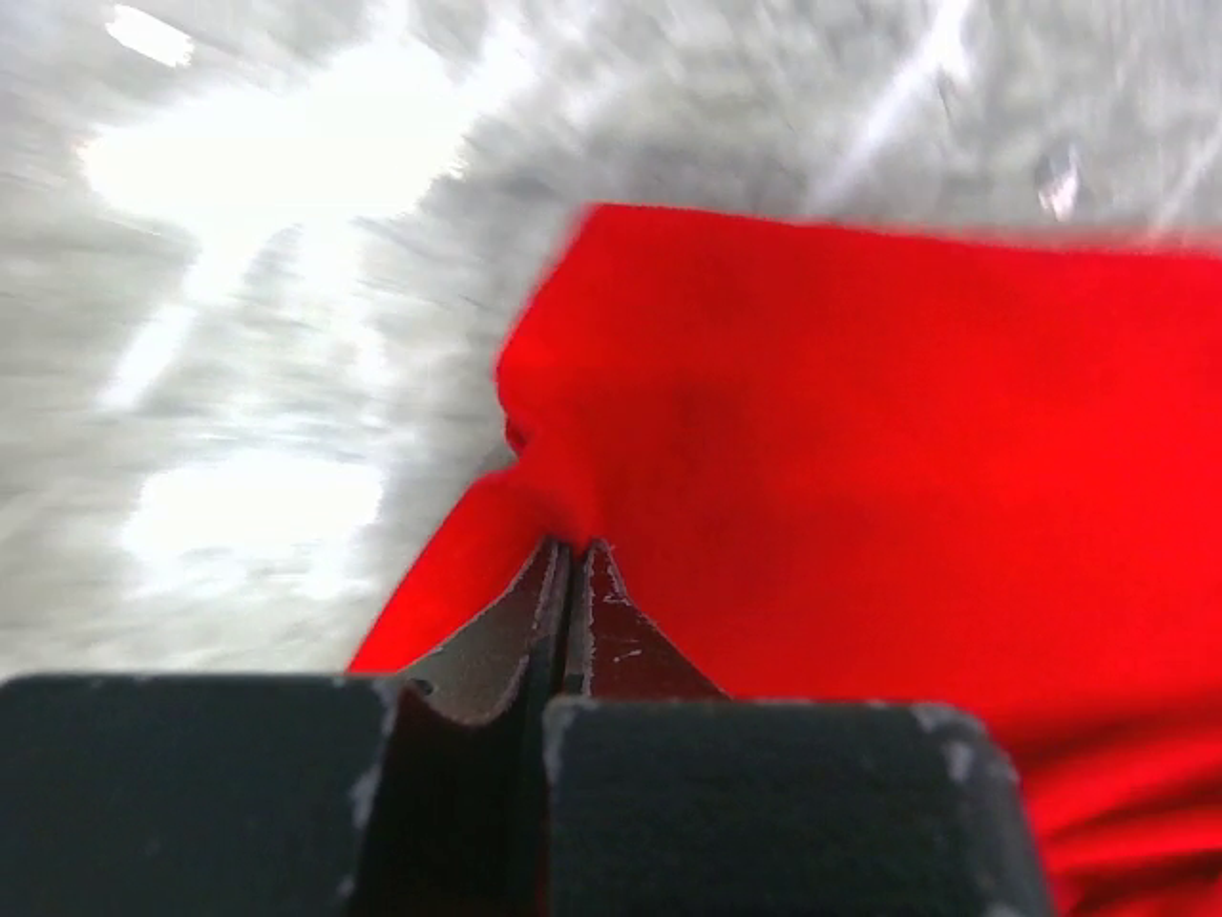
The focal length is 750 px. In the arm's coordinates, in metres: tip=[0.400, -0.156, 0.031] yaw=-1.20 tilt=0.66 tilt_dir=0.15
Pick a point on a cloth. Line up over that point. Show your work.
Cloth: at (875, 463)
Going straight down, the gripper lands at: (572, 531)
Gap right in the image: about 0.070 m
Gap up in the image: about 0.011 m
Image right, in the arm's axes = (cos(yaw), sin(yaw)) = (cos(-1.20), sin(-1.20)) = (0.362, -0.932)
Image up, in the arm's axes = (-sin(yaw), cos(yaw)) = (0.932, 0.362)
Move = gap right * image right + gap up * image up = 0.070 * (0.362, -0.932) + 0.011 * (0.932, 0.362) = (0.036, -0.061) m
New position = tip + move = (0.400, -0.156) + (0.036, -0.061) = (0.436, -0.217) m
Distance to move = sqrt(0.036^2 + (-0.061)^2) = 0.071 m
Lined up before the move (within 0.02 m)? 0.071 >= 0.02, so no
